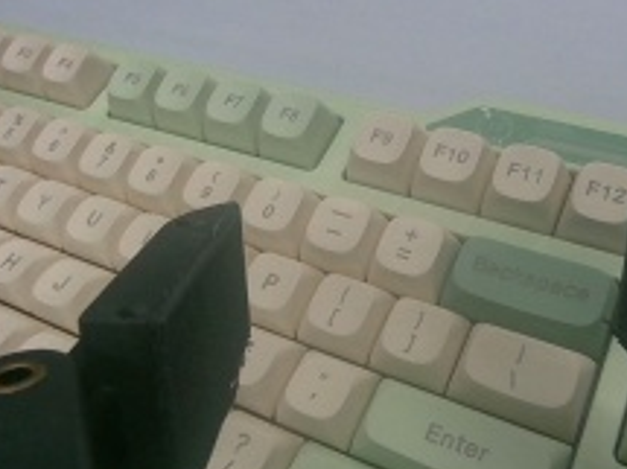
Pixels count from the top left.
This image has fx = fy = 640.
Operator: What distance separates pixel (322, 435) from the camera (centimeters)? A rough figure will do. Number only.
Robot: 13
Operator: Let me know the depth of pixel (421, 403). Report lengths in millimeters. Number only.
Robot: 127
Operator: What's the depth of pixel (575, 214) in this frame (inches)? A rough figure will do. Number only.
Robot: 5
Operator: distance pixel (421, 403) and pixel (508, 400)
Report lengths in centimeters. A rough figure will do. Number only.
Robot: 2
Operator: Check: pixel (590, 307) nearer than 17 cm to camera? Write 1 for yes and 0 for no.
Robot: 1
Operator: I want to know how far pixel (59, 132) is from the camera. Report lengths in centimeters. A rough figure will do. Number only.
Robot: 20
